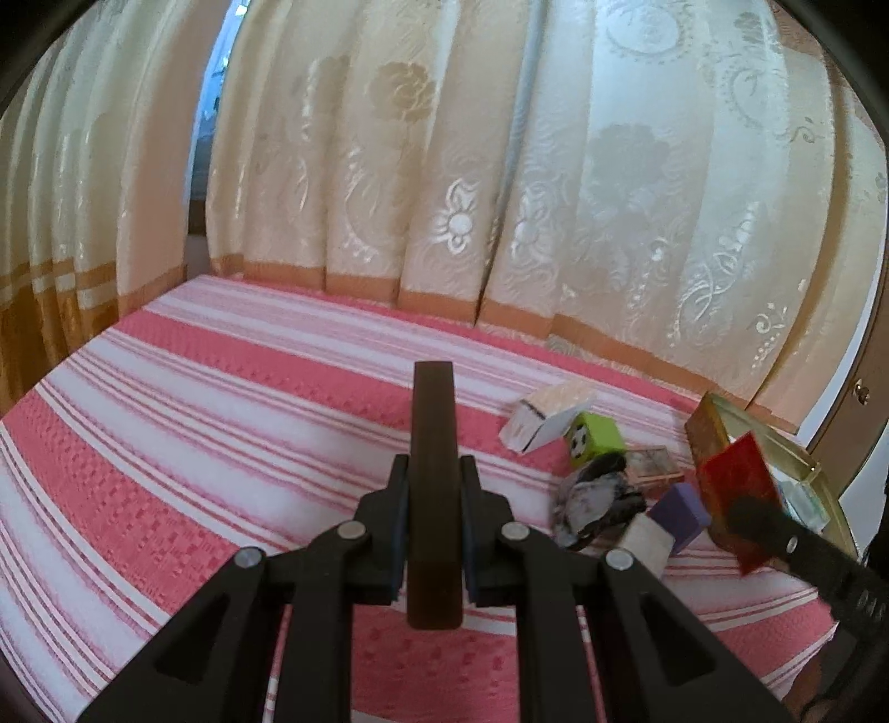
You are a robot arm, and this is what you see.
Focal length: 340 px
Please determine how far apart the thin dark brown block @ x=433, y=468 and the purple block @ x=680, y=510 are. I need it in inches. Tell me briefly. About 7 inches, straight-line.
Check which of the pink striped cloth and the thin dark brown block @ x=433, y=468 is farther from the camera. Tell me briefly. Farther: the pink striped cloth
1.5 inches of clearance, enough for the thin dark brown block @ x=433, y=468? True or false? True.
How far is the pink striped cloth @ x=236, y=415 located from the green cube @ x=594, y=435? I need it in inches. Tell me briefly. Estimated: 10 inches.
